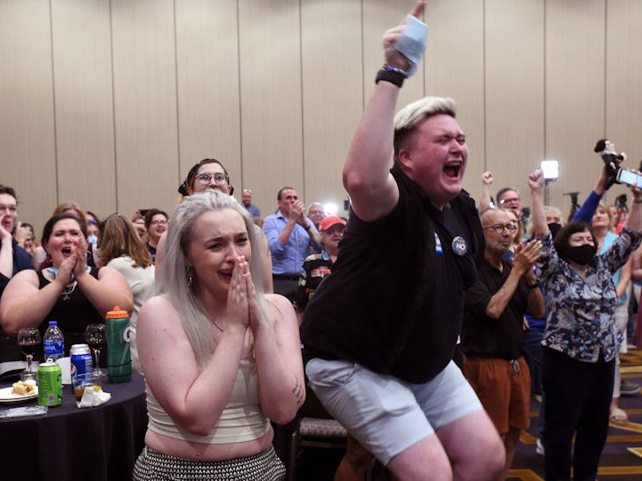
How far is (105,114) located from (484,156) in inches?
226

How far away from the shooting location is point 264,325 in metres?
1.48

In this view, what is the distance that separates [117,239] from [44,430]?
1.71 m

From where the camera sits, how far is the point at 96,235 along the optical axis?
634 centimetres

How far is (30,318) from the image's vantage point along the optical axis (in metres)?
2.49

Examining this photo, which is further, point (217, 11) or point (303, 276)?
point (217, 11)

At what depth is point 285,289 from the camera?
4.99 m

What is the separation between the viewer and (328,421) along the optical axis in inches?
100

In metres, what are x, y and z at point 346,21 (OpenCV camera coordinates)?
(0.40, -3.35, 9.25)

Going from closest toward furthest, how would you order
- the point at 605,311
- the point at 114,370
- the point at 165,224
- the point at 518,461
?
the point at 114,370, the point at 605,311, the point at 518,461, the point at 165,224

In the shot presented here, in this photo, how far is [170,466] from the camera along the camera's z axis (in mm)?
1490

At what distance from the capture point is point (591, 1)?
9.11 meters

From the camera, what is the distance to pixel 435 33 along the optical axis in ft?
30.4

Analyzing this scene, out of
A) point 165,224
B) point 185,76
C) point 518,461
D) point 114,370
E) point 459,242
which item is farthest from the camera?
point 185,76

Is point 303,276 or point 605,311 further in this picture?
point 303,276

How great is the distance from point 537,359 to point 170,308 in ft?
9.51

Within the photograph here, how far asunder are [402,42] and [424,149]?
31cm

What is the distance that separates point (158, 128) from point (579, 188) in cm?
644

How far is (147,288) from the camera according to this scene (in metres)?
3.26

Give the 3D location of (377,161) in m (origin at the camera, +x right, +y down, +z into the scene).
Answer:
(0.12, -0.17, 1.30)

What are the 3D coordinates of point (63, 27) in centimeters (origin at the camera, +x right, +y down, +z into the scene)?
(-375, -311, 885)

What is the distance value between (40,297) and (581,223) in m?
2.45

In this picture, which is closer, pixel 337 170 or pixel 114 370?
pixel 114 370
